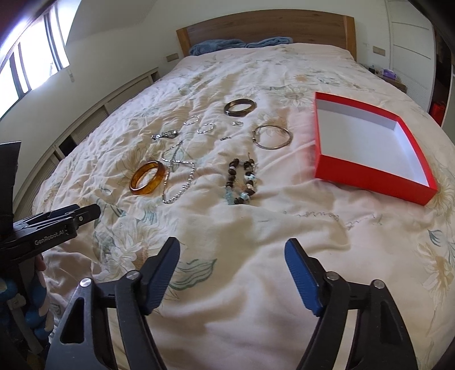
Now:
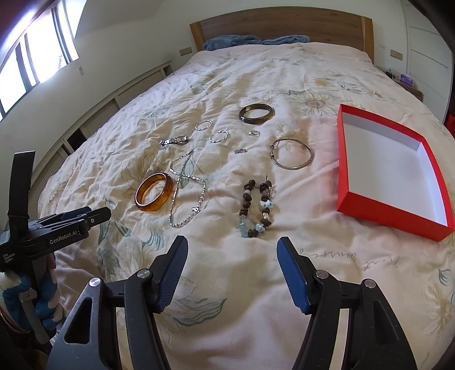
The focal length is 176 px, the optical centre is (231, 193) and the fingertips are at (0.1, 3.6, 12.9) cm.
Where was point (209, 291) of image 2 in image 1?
[199, 252]
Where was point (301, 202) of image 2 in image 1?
[282, 174]
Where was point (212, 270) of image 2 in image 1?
[201, 233]
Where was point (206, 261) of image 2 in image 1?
[195, 225]
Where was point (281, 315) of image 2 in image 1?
[271, 272]
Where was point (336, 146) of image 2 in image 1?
[313, 129]
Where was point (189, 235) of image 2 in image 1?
[180, 205]
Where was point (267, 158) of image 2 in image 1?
[250, 142]
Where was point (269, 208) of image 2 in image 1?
[253, 180]
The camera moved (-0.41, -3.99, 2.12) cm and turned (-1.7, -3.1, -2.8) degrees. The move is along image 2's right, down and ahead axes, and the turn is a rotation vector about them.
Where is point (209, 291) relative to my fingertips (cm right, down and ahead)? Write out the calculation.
Same point in image 1: (199, 252)
Lens distortion: too large to triangulate
Estimated depth ≈ 14.4 cm
Right of the camera ≈ -2.1 cm
Down from the camera ≈ 9.0 cm
Offset = (right, down, depth) - fingertips = (-2.1, 9.0, 14.4) - (0.1, 3.6, 12.9) = (-2.2, 5.4, 1.5) cm
If I closed now, would that point be between the fingertips? no
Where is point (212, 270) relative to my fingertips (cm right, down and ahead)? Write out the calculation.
Same point in image 1: (201, 233)
Lens distortion: too large to triangulate
Estimated depth ≈ 15.6 cm
Right of the camera ≈ -1.9 cm
Down from the camera ≈ 7.3 cm
Offset = (right, down, depth) - fingertips = (-1.9, 7.3, 15.6) - (0.1, 3.6, 12.9) = (-2.0, 3.7, 2.7) cm
If I closed now, would that point be between the fingertips? no
